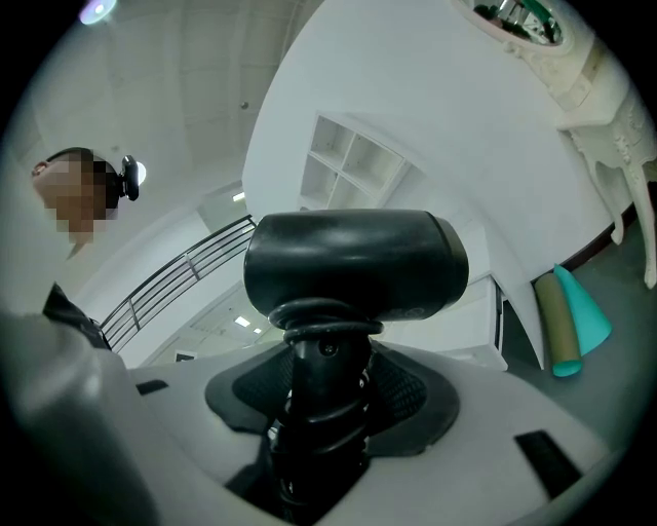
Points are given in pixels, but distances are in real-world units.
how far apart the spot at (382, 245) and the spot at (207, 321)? 381.5 centimeters
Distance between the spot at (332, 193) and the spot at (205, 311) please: 288.5 centimeters
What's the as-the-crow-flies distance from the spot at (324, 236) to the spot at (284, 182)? 202.5 centimeters
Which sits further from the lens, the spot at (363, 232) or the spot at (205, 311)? the spot at (205, 311)
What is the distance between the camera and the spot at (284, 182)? 176.4 centimeters
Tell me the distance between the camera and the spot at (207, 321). 264.0 centimeters
